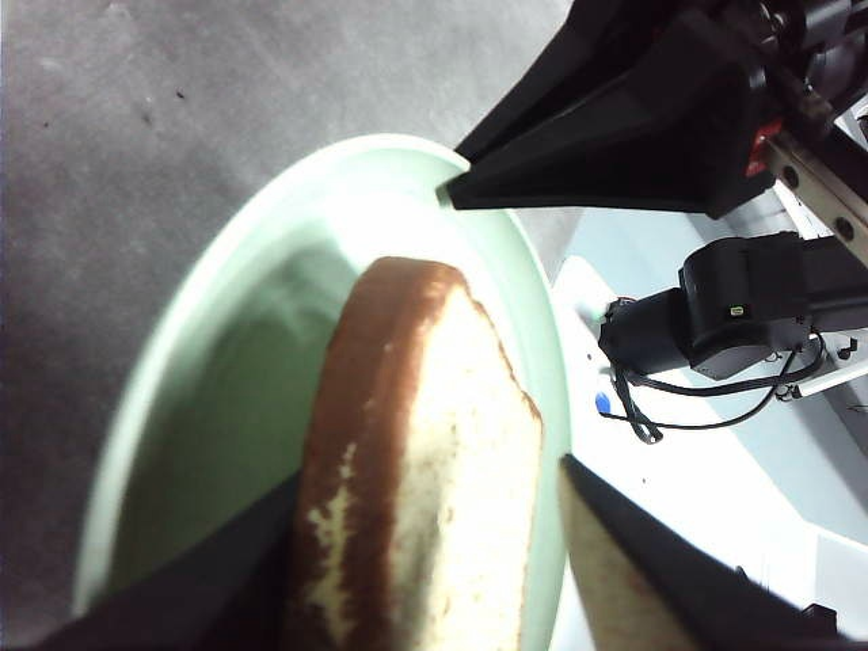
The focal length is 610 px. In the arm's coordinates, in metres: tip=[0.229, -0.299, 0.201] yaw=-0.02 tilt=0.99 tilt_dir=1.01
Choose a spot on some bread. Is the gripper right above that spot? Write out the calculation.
Bread: at (421, 460)
Spot straight below the gripper: (449, 474)
Error right in the image ≈ -0.023 m
Error up in the image ≈ -0.004 m
Image right, in the arm's axes = (cos(yaw), sin(yaw)) = (cos(-0.02), sin(-0.02)) = (1.000, -0.020)
Image up, in the arm's axes = (-sin(yaw), cos(yaw)) = (0.020, 1.000)
Move = error right * image right + error up * image up = -0.023 * (1.000, -0.020) + (-0.004) * (0.020, 1.000) = (-0.023, -0.004) m
New position = tip + move = (0.229, -0.299) + (-0.023, -0.004) = (0.206, -0.303) m
Length of the move = sqrt((-0.023)^2 + (-0.004)^2) = 0.023 m
Lined up (within 0.02 m)? 0.023 >= 0.02, so no
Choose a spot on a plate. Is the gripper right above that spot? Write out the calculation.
Plate: at (257, 365)
Spot straight below the gripper: (449, 474)
Error right in the image ≈ -0.032 m
Error up in the image ≈ 0.024 m
Image right, in the arm's axes = (cos(yaw), sin(yaw)) = (cos(-0.02), sin(-0.02)) = (1.000, -0.020)
Image up, in the arm's axes = (-sin(yaw), cos(yaw)) = (0.020, 1.000)
Move = error right * image right + error up * image up = -0.032 * (1.000, -0.020) + 0.024 * (0.020, 1.000) = (-0.032, 0.025) m
New position = tip + move = (0.229, -0.299) + (-0.032, 0.025) = (0.197, -0.274) m
Length of the move = sqrt((-0.032)^2 + 0.025^2) = 0.041 m
Lined up (within 0.02 m)? 0.041 >= 0.02, so no
